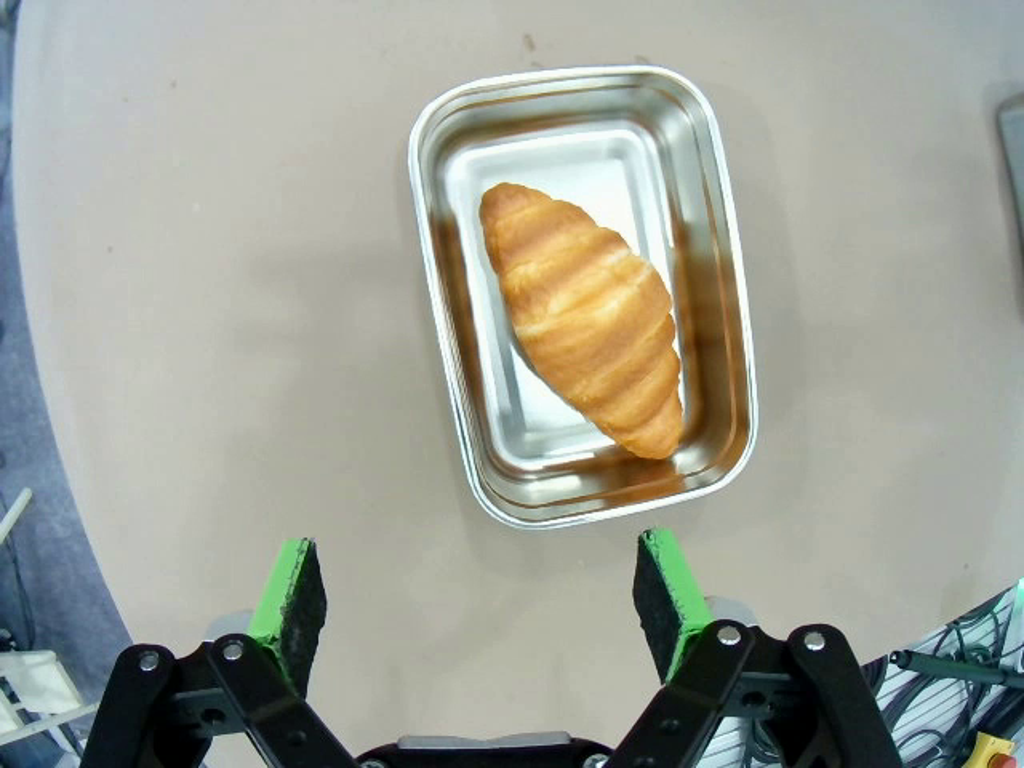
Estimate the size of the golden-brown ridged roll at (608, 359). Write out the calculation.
True size: about 13.2 cm
Edges: (550, 196), (643, 457)
Size in the image = sqrt((643 - 550)^2 + (457 - 196)^2) = 277 px
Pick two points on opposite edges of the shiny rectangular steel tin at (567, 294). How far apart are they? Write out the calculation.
True size: about 14.0 cm
Edges: (435, 317), (741, 266)
Size in the image = sqrt((741 - 435)^2 + (317 - 266)^2) = 310 px
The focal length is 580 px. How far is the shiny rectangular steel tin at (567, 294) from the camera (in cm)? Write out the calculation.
Distance from the camera = focal length * true size / size in the image = 580 * 14.0 / 310 = 26.2 cm
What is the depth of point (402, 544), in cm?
30.4
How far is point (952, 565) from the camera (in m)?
0.335
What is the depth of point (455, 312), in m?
0.274
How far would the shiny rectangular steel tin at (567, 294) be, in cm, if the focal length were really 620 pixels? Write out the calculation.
Distance from the camera = focal length * true size / size in the image = 620 * 14.0 / 310 = 28.0 cm
